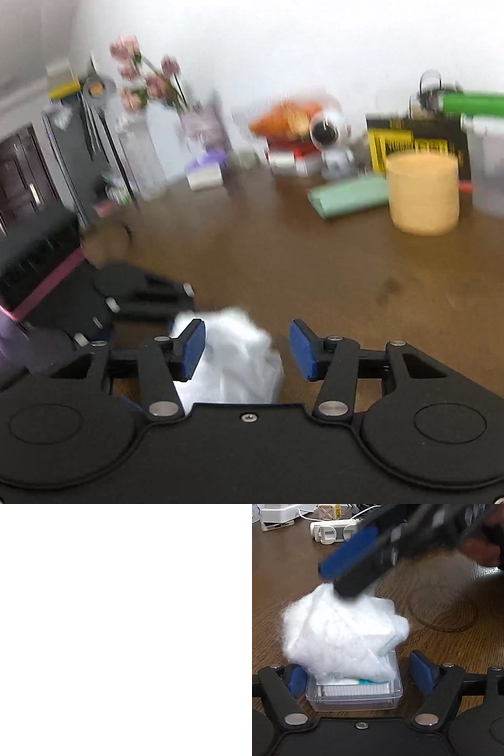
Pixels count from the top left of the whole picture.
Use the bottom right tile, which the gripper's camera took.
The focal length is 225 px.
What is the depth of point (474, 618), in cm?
20.9
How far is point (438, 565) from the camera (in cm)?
30.0
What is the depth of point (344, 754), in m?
0.048
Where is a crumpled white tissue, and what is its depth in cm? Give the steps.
Pixel: (344, 634)
Opposite edges: (331, 677), (351, 601)
Size in the image = sqrt((351 - 331)^2 + (677 - 601)^2) = 79 px
Physical size: about 4.5 cm
Depth = focal length * physical size / size in the image = 225 * 4.5 / 79 = 12.8 cm
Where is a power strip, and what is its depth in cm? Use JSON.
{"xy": [279, 514], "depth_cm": 44.1}
